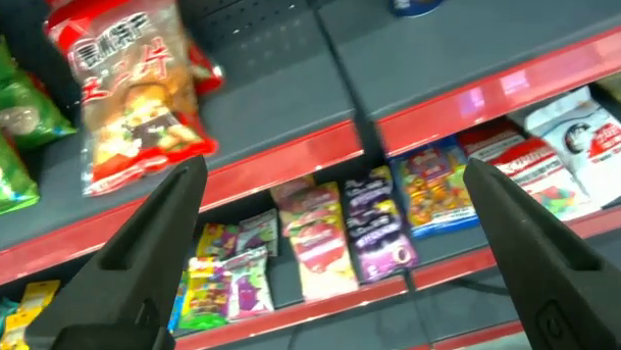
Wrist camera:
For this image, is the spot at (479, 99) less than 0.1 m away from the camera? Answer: No.
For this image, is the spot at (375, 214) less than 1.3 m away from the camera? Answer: Yes.
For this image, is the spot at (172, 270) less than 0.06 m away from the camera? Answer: No.
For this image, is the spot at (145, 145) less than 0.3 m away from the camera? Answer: No.
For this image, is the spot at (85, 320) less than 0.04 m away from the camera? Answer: No.
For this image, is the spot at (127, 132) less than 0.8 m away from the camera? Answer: Yes.
